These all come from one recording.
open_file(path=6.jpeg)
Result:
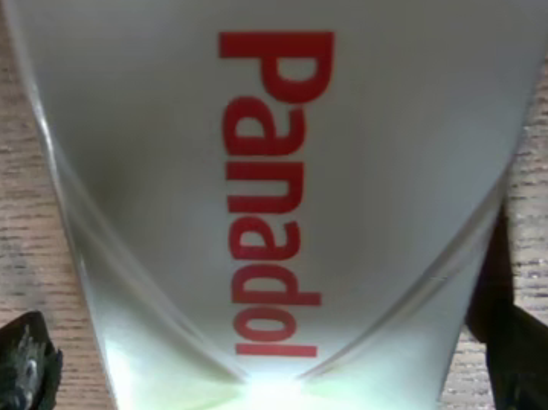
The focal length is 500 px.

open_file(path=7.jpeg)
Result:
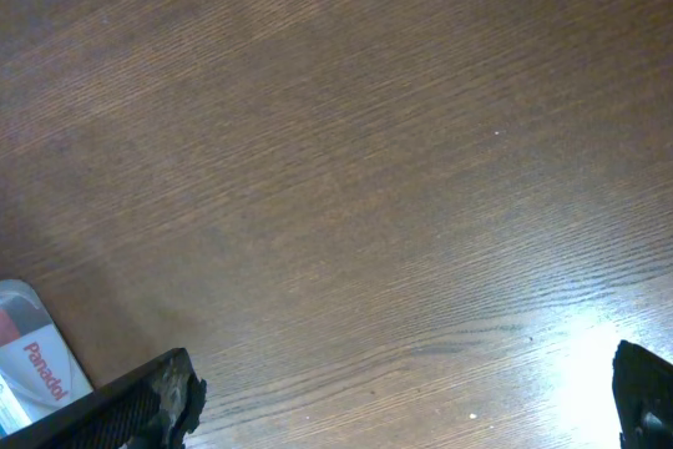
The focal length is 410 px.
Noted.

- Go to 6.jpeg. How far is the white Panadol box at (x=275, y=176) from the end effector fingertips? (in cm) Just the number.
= 5.3
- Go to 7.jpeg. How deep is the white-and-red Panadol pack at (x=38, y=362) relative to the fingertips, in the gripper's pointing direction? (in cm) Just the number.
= 15.4
